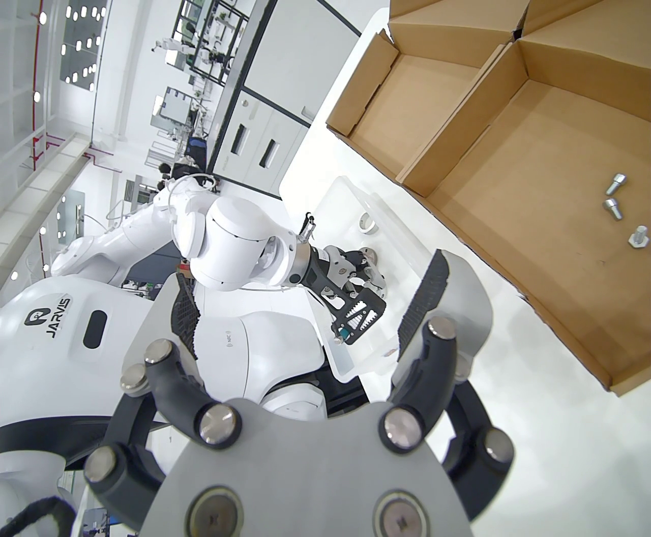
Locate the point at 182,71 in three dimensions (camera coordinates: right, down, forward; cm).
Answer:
(-235.6, -347.5, 434.0)

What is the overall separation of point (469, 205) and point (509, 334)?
0.578 feet

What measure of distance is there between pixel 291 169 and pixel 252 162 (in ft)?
0.762

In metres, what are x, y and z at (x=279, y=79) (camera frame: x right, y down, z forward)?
(-0.113, -0.652, 0.861)

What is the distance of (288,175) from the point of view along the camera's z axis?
0.897 m

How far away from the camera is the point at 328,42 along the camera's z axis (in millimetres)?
836

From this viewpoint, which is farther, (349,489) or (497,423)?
(497,423)

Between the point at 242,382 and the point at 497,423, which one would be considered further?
the point at 242,382

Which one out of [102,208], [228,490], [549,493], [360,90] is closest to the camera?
[228,490]

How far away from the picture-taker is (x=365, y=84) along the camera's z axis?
0.532 m

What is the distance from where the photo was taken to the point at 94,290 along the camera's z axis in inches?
16.29

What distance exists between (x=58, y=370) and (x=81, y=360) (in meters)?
0.028

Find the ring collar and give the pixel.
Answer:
(365,222)

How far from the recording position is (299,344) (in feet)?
1.840

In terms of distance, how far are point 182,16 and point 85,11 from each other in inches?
80.18

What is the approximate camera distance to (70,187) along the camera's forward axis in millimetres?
5201

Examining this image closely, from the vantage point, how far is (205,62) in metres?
3.219

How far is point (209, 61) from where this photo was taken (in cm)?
326.8

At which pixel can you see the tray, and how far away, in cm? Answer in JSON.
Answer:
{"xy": [350, 204], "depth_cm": 48.2}
